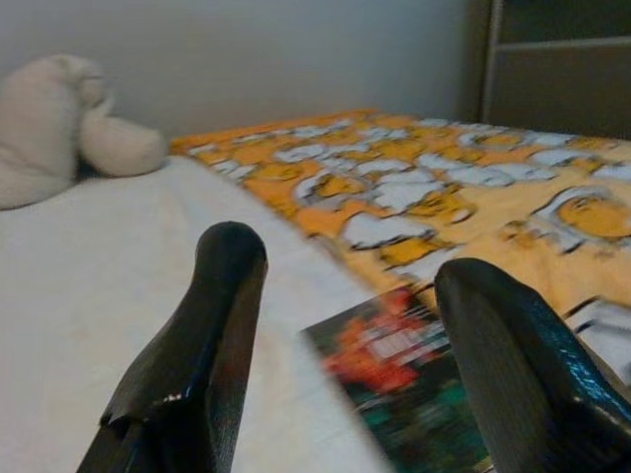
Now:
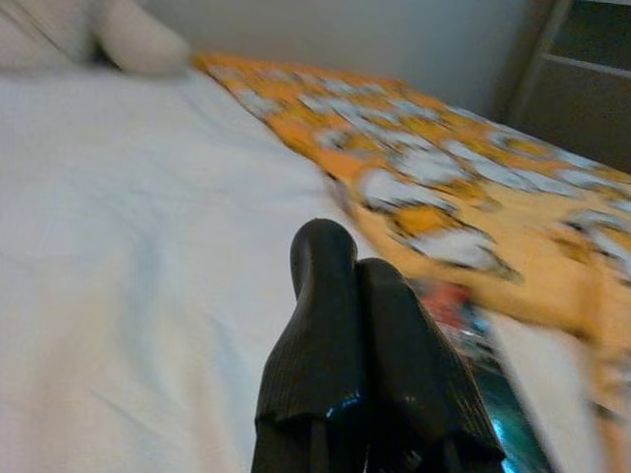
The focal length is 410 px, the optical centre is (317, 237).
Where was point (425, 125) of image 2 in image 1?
[397, 146]
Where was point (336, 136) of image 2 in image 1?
[314, 183]
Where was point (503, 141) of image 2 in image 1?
[475, 140]
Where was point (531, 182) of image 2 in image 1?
[508, 174]
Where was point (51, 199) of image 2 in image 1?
[64, 320]
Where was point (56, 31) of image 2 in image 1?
[45, 161]
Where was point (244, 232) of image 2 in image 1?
hidden
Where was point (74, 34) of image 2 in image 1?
[61, 158]
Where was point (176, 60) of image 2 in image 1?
[155, 154]
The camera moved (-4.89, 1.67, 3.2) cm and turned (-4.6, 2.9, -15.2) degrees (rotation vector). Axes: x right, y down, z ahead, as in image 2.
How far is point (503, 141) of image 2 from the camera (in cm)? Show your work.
Match in image 1: (475, 140)
Lens distortion: small
Corrected for the turn = (475, 140) rotated by (4.6, -2.9, 15.2) degrees = (478, 150)
Parallax in x = 478 - 503 = -25 px
Pixels from centre = 478 - 317 = 161 px
Depth = (focal length × move right - pixels from centre × move ahead) / parallax = (410 × (-4.89) - 161 × 3.2) / (-25) = (-2004.9 - 515.2) / (-25) = -2520.1 / (-25) = 100.8 cm
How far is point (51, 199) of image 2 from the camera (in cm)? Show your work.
Match in image 1: (64, 320)
Lens distortion: small
Corrected for the turn = (64, 320) rotated by (4.6, -2.9, 15.2) degrees = (27, 215)
Parallax in x = 27 - 51 = -24 px
Pixels from centre = 27 - 317 = -290 px
Depth = (focal length × move right - pixels from centre × move ahead) / parallax = (410 × (-4.89) - (-290) × 3.2) / (-24) = (-2004.9 - (-928)) / (-24) = -1076.9 / (-24) = 44.9 cm
